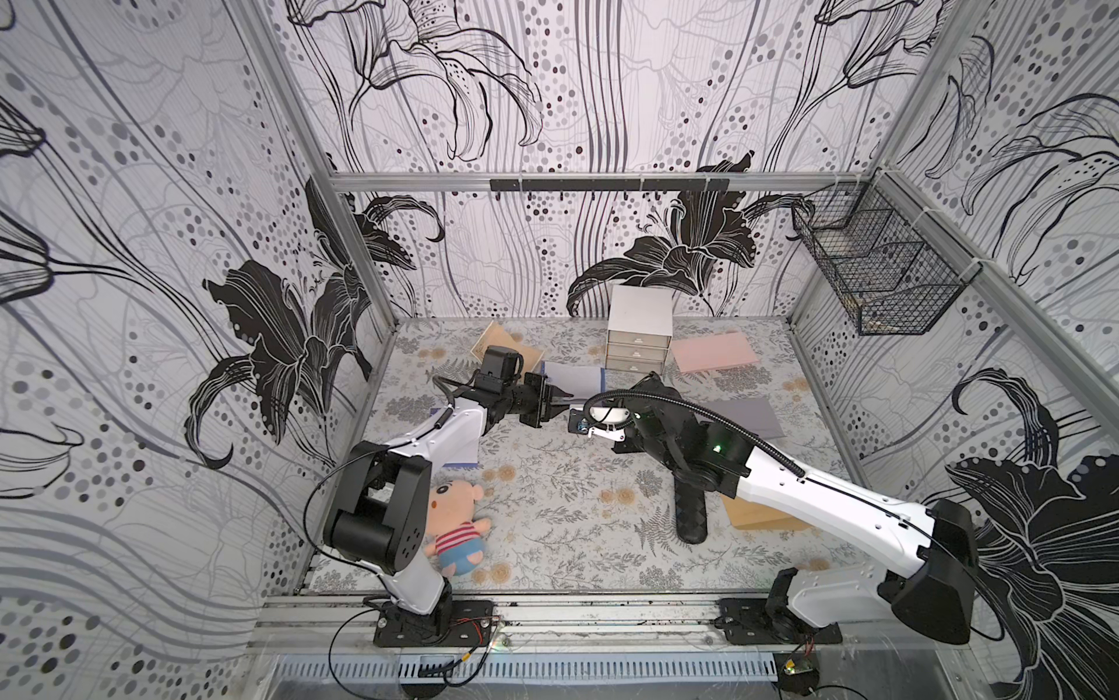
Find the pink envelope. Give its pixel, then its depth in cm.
(715, 350), 116.1 cm
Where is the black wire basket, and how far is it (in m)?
(880, 252), 0.912 m
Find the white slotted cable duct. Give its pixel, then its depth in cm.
(284, 664), 72.1 cm
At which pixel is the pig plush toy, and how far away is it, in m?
(456, 546), 0.782 m
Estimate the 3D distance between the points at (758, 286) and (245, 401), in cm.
120.6
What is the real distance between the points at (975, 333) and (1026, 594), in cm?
40.2
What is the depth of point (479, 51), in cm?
76.6
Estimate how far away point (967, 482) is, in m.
0.73
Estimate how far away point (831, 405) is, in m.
1.10
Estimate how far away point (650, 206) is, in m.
1.01
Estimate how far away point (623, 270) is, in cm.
115.5
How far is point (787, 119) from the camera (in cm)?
86.0
